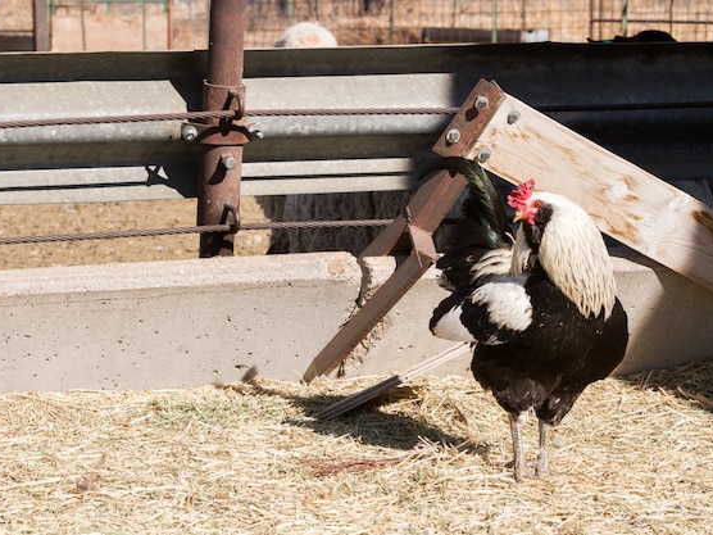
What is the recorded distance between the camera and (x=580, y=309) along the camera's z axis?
7386 millimetres

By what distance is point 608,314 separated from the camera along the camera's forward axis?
24.9 ft

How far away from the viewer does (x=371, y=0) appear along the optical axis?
46.8 m

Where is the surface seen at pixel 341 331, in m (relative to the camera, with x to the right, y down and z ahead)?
(-0.06, 0.26, 8.89)

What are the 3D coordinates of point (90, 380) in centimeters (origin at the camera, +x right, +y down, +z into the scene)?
(-105, 44, 868)

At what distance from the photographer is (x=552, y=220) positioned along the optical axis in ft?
24.5

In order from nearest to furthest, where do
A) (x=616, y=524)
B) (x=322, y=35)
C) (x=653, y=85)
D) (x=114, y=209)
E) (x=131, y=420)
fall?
(x=616, y=524) < (x=131, y=420) < (x=653, y=85) < (x=114, y=209) < (x=322, y=35)

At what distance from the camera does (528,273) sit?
7.62 metres

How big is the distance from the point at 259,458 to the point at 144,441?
1.55 feet

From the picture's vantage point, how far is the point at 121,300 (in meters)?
8.54

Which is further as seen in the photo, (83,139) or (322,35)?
(322,35)

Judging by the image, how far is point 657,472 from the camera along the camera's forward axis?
7719 millimetres

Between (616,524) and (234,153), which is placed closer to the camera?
(616,524)

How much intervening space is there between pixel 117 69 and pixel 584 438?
2329mm

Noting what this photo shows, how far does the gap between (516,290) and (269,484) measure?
1.07 meters

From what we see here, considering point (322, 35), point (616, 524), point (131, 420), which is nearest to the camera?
point (616, 524)

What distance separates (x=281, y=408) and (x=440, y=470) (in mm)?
1217

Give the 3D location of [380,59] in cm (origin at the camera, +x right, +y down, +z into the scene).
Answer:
(10, -87, 920)

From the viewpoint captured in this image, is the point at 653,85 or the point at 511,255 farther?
the point at 653,85

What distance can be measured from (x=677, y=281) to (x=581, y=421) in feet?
3.37

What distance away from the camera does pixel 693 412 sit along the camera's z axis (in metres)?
8.86

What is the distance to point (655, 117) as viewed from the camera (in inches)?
382

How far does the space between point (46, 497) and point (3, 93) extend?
83.8 inches
